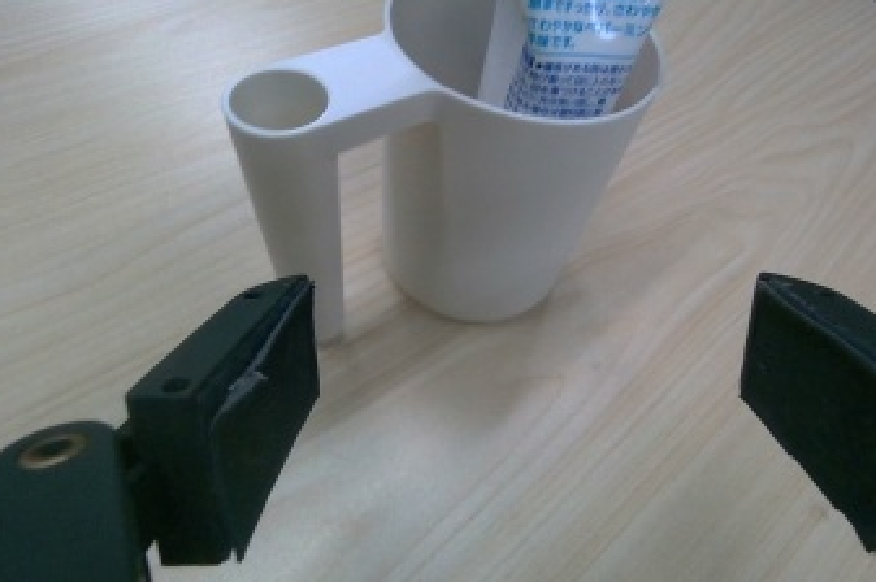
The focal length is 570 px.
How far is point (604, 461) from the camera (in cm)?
18.5
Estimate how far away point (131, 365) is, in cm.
17.8
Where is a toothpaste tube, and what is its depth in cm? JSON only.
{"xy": [580, 3], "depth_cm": 11.9}
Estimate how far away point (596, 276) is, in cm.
22.8
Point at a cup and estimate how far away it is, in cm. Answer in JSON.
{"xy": [497, 172], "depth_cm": 13.9}
